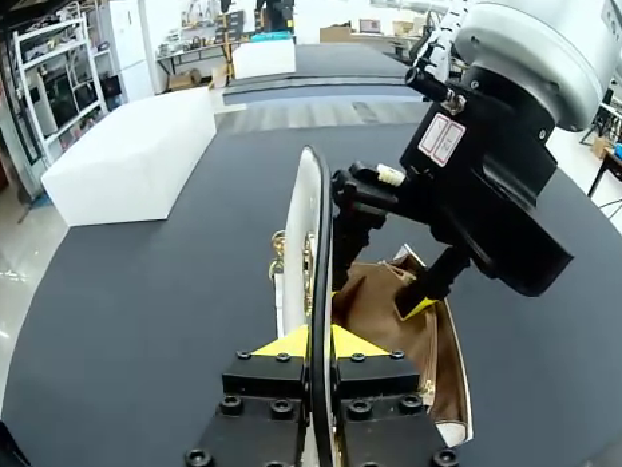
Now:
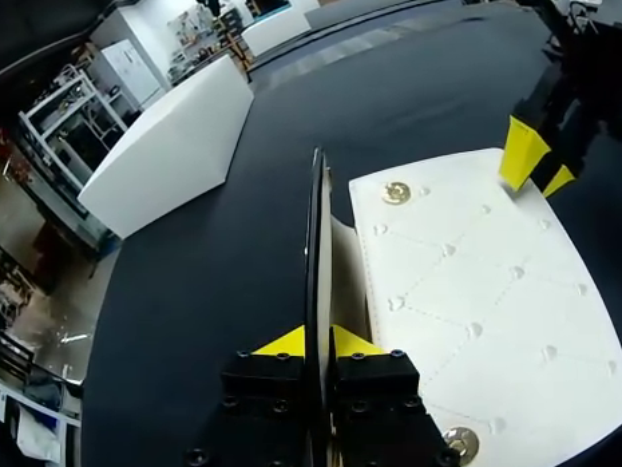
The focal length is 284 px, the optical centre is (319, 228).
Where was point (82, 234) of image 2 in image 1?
[24, 178]
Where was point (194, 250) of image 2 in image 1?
[129, 271]
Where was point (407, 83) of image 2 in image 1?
hidden
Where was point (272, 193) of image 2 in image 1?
[200, 247]
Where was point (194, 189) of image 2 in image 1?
[140, 213]
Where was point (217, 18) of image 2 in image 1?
[223, 13]
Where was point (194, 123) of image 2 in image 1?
[156, 160]
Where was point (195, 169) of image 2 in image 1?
[146, 199]
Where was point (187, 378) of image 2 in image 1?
[108, 372]
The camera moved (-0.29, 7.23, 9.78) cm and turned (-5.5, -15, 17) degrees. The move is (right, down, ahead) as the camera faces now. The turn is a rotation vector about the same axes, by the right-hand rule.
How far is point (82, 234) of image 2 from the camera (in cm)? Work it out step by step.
Match in image 1: (24, 178)
Lens distortion: too large to triangulate
Depth ≈ 247.0 cm
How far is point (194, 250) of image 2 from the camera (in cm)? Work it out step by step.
Match in image 1: (129, 271)
Lens distortion: too large to triangulate
Depth ≈ 36.2 cm
